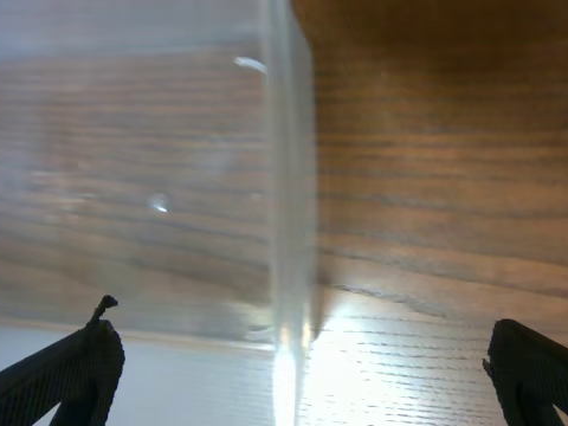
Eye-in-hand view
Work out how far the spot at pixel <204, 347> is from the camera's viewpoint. ~22.4 cm
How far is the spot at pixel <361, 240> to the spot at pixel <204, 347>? ~11.1 cm
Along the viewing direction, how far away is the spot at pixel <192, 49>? ~19.6 cm
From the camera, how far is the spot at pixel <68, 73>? ~21.8 cm
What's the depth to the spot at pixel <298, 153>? ~19.1 cm
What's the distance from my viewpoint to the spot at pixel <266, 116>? ~19.2 cm
